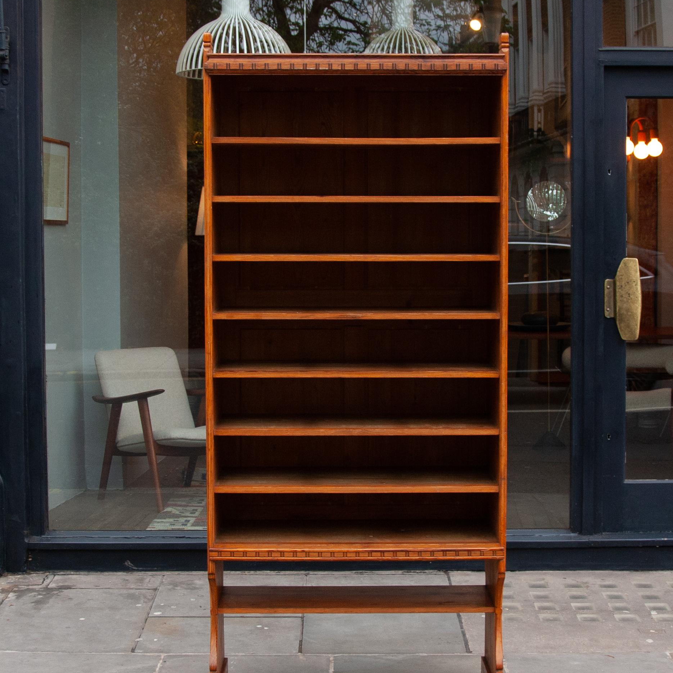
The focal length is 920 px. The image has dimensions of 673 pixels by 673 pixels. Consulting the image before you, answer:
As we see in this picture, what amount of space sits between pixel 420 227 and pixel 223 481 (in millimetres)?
1312

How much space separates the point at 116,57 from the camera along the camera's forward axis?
5019mm

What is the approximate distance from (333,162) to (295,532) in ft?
4.89

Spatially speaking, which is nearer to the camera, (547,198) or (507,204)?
(507,204)

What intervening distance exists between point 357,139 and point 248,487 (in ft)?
4.24

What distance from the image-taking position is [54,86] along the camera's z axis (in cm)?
488

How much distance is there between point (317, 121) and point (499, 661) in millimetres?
2182

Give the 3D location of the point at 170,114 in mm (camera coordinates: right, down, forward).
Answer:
(-874, -1170, 4882)

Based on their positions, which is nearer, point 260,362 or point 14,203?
point 260,362

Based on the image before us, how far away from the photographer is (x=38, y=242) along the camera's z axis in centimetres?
470

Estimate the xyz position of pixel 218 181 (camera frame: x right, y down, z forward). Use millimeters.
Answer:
(-453, -596, 3551)

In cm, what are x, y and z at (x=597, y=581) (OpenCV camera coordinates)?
(131, 123, 456)

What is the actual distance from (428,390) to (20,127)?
96.7 inches

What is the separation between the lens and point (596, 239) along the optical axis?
4.64 meters

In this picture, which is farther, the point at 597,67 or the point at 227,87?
the point at 597,67

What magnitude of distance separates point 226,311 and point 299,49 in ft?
6.69

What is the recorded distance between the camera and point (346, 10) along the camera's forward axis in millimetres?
4776

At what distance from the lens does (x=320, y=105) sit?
12.2 feet

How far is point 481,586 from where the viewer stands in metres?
3.58

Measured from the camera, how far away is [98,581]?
15.2ft

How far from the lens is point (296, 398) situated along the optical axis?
12.5ft
